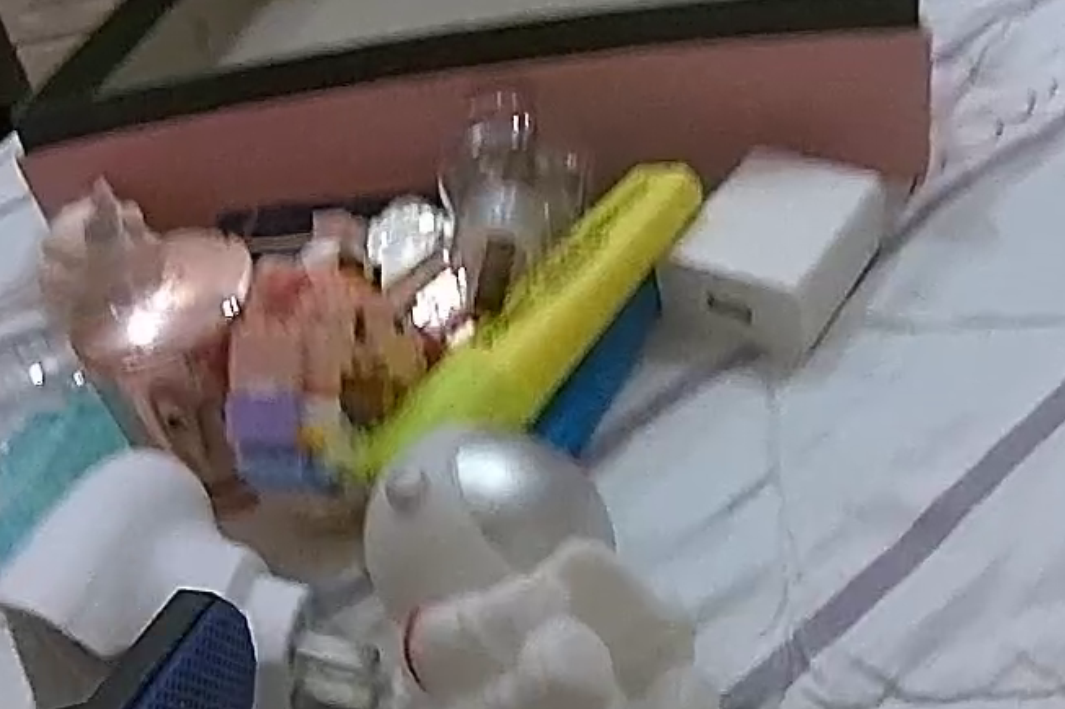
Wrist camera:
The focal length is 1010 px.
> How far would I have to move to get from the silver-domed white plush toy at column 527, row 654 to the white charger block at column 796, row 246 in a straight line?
approximately 12.7 cm
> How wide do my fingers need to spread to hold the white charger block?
approximately 4.2 cm
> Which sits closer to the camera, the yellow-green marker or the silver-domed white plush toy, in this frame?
the silver-domed white plush toy
